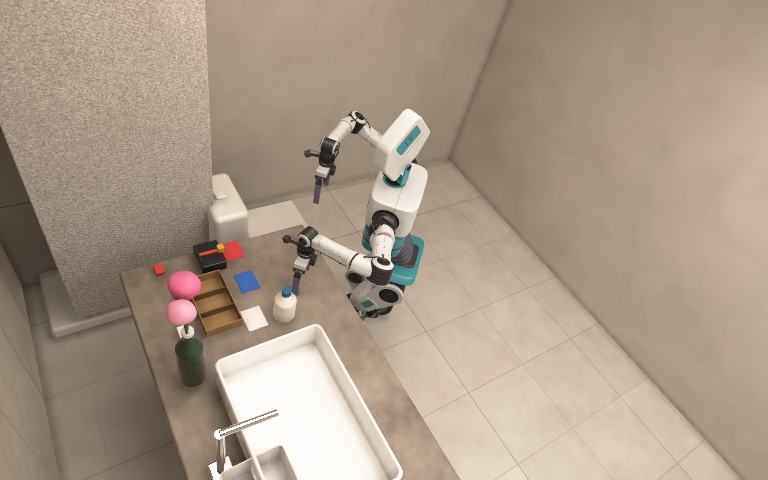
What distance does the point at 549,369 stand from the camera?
317.3 centimetres

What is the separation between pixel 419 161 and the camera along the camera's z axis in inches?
167.85

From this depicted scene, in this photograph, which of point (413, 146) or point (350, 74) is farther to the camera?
point (350, 74)

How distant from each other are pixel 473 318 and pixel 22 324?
2.495m

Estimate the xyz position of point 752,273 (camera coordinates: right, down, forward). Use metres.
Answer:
(1.900, 0.173, 2.608)

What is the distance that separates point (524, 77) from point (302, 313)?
2.422 metres

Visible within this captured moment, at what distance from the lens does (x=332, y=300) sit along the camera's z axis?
83.98 inches

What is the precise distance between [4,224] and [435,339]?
237.4cm

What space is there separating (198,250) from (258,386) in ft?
2.120

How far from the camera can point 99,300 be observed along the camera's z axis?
2593 millimetres

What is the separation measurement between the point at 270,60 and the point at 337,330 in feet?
5.406

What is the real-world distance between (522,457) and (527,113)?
7.377ft

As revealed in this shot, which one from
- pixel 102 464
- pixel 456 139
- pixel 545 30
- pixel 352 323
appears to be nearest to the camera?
pixel 352 323

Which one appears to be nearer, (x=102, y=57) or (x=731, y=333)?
(x=102, y=57)

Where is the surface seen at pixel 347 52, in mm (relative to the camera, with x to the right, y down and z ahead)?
(-222, -1138, 3070)

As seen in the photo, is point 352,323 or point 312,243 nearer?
point 312,243

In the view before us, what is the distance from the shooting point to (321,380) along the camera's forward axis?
1.872 metres

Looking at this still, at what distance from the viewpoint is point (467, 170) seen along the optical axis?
4.268 m

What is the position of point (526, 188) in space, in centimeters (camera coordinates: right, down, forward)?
(106.0, -38.3, 376.3)

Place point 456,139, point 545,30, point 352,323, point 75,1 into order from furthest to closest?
point 456,139
point 545,30
point 352,323
point 75,1

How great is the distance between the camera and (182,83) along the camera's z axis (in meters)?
1.978

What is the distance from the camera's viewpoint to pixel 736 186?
2.566 metres

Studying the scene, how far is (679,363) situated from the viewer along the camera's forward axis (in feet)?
10.118
